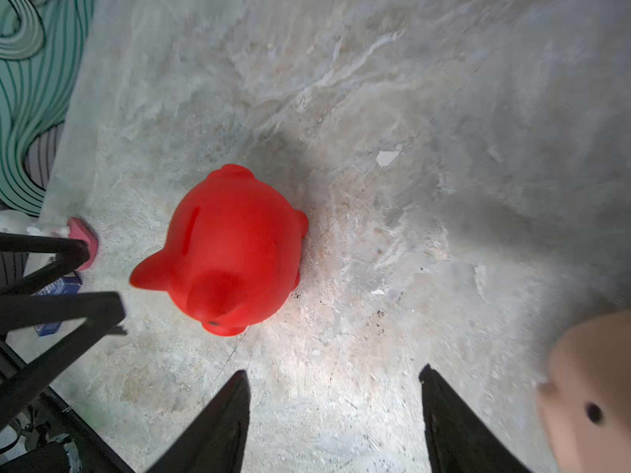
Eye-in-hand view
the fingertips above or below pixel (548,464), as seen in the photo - above
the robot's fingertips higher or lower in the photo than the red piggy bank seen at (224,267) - lower
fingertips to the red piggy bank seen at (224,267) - 4.3 in
